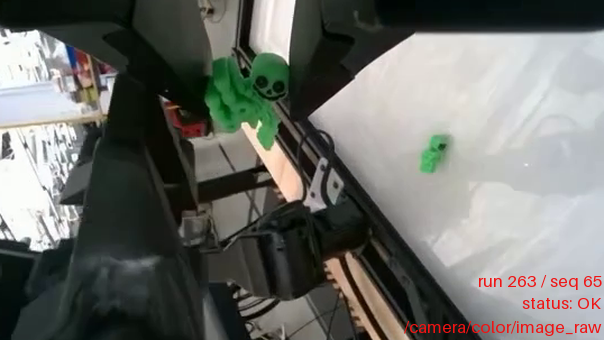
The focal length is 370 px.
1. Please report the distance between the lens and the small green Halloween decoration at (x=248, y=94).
~4.2 in.
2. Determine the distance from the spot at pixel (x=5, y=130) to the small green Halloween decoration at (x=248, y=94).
~186.9 in.
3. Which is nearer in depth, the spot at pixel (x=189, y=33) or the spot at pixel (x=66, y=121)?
The spot at pixel (x=189, y=33).
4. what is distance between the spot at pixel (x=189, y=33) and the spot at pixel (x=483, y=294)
~13.4 in.
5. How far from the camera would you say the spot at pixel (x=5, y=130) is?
~144.0 in.
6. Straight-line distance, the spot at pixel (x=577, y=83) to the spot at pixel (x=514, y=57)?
~1.7 in.
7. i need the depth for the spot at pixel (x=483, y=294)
~13.0 in.
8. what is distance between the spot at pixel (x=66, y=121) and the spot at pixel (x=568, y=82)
~187.0 in.
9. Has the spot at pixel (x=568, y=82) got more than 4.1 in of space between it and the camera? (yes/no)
Yes.
